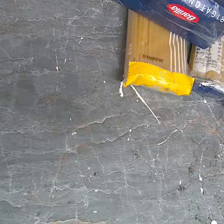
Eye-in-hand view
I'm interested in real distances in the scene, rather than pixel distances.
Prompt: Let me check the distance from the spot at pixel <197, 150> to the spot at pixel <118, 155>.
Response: approx. 10.3 cm

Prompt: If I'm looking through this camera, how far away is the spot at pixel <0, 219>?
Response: approx. 25.4 cm

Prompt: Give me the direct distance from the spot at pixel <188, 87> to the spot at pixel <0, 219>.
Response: approx. 22.8 cm

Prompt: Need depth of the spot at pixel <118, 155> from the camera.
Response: approx. 29.5 cm

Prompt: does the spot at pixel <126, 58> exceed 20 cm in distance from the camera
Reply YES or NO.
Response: YES

